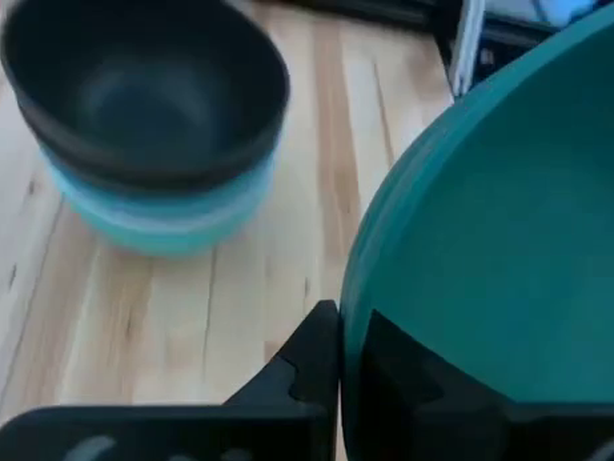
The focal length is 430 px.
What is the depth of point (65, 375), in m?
0.280
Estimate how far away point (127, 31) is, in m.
0.278
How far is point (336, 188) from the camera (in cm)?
41.5
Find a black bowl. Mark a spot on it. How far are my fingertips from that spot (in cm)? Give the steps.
Where the fingertips would meet: at (338, 319), depth ≈ 11.0 cm
Black bowl: at (148, 77), depth ≈ 29.3 cm
Forward = object depth - fingertip depth = 29.3 - 11.0 = 18.3 cm
Right of the fingertips ≈ -11.3 cm
Down from the fingertips ≈ -13.3 cm
Straight-line distance = √(forward² + right² + down²) = √(18.3² + (-11.3)² + (-13.3)²) = 25.3 cm
